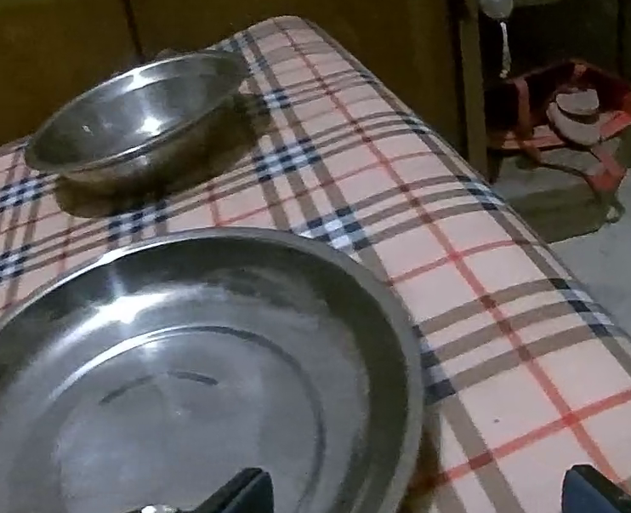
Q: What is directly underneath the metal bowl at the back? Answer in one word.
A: Tablecloth
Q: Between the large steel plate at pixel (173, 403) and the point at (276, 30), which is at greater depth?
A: point at (276, 30)
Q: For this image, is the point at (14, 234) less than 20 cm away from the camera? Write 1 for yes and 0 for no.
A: 0
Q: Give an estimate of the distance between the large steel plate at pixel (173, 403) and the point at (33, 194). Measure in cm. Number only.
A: 26.1
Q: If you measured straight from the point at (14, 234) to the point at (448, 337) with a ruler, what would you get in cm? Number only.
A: 29.6
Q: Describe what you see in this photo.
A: Two shiny metal dishes, a wide shallow one in front and a bowl behind it, sit on a surface covered with a plaid cloth. Dark gripper tips show at the bottom edge. In the background at the right there is a reddish object with straps near a grey floor.
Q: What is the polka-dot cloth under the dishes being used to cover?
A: The cloth is plaid, not polka-dot; it covers what looks like a table.
